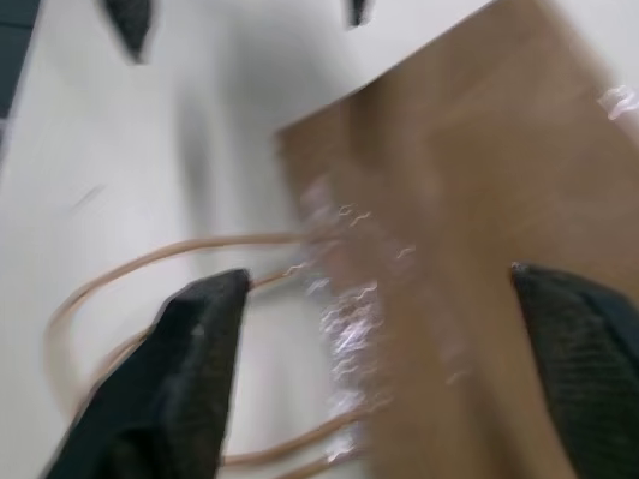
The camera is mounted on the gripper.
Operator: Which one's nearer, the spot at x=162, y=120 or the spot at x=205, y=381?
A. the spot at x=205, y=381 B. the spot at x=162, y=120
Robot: A
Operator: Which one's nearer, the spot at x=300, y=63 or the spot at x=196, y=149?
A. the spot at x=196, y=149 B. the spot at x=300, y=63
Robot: A
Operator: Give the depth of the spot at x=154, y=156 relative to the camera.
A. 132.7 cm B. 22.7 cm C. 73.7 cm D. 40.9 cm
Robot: B
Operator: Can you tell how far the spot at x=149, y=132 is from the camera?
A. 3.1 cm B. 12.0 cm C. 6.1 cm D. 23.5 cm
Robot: D
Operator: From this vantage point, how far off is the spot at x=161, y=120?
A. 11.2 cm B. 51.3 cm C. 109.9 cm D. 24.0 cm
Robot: D
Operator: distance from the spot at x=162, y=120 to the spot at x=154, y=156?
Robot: 2.4 cm
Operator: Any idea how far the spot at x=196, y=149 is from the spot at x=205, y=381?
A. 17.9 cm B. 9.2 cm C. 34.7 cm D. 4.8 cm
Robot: A
